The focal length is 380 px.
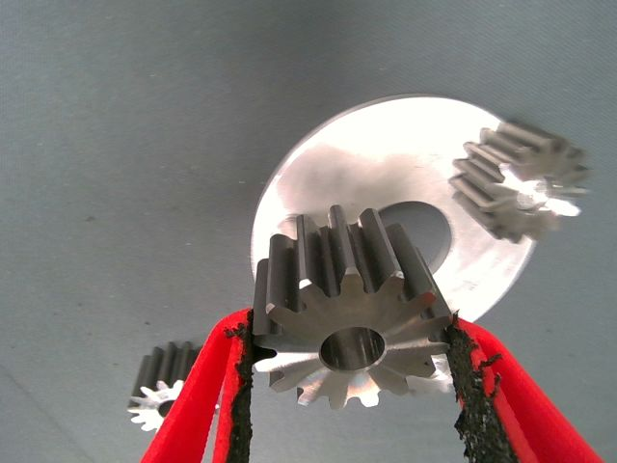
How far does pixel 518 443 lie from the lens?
6.3 centimetres

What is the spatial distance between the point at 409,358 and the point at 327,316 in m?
0.025

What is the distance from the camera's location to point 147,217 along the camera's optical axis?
15.7 cm

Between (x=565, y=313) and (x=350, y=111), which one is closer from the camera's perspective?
(x=350, y=111)

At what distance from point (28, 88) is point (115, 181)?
0.132 ft

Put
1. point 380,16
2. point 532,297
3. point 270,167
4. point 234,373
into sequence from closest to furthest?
point 234,373
point 380,16
point 270,167
point 532,297

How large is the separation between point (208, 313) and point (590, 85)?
0.199 m

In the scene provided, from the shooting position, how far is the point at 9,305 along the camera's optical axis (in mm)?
169

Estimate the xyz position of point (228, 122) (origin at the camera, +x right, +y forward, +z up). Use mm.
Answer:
(-33, 143, 43)

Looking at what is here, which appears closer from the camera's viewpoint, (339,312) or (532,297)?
(339,312)

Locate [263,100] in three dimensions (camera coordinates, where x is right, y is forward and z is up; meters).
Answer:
(-0.019, 0.141, 0.051)

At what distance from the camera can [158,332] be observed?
0.189m

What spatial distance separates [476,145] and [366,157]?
44 mm

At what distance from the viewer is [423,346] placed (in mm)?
90

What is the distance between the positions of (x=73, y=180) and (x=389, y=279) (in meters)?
0.131

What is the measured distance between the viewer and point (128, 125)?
0.453 feet

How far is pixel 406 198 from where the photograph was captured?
16.1cm

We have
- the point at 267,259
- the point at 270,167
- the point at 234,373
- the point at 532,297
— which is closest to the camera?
the point at 234,373

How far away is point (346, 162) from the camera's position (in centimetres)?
15.1

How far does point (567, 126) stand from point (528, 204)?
0.054 m

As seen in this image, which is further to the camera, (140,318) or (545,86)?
(140,318)

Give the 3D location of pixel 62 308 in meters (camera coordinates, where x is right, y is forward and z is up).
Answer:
(-0.118, 0.174, -0.033)

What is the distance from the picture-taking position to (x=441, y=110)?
146 millimetres
